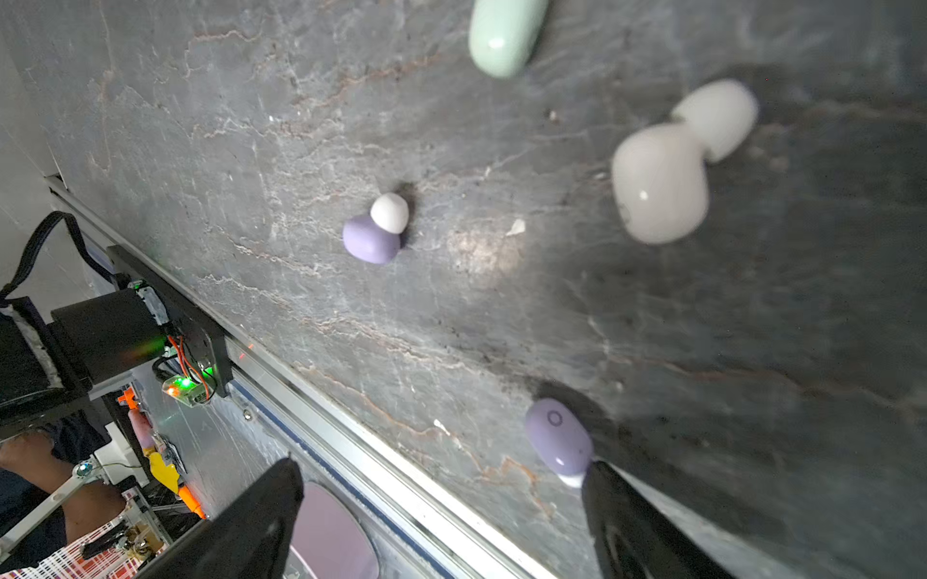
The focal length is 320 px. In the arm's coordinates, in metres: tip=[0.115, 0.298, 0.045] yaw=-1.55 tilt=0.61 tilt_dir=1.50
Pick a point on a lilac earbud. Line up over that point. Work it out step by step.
Lilac earbud: pixel (558, 437)
Going straight down, the gripper lands at: (494, 401)
Offset right in the image ≈ 0.026 m
Offset up in the image ≈ 0.007 m (measured in the arm's xy plane; from this camera angle, the point appears below the landing spot)
Image right, in the arm's axes = (cos(yaw), sin(yaw)) = (cos(-1.55), sin(-1.55)) = (0.021, -1.000)
Image up, in the arm's axes = (-sin(yaw), cos(yaw)) = (1.000, 0.021)
Move = offset right · image right + offset up · image up = 0.026 · (0.021, -1.000) + 0.007 · (1.000, 0.021) = (0.008, -0.026) m
New position = tip + move = (0.115, 0.298) + (0.008, -0.026) = (0.123, 0.272) m
Length of the move = √(0.008² + (-0.026)²) = 0.027 m
Lined up already (within 0.02 m)? 0.027 ≥ 0.02, so no
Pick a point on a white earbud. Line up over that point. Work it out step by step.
White earbud: pixel (658, 161)
Going straight down, the gripper lands at: (494, 401)
Offset right in the image ≈ 0.035 m
Offset up in the image ≈ 0.080 m
Image right, in the arm's axes = (cos(yaw), sin(yaw)) = (cos(-1.55), sin(-1.55)) = (0.021, -1.000)
Image up, in the arm's axes = (-sin(yaw), cos(yaw)) = (1.000, 0.021)
Move = offset right · image right + offset up · image up = 0.035 · (0.021, -1.000) + 0.080 · (1.000, 0.021) = (0.081, -0.033) m
New position = tip + move = (0.115, 0.298) + (0.081, -0.033) = (0.196, 0.265) m
Length of the move = √(0.081² + (-0.033)²) = 0.087 m
Lined up already (within 0.02 m)? 0.087 ≥ 0.02, so no
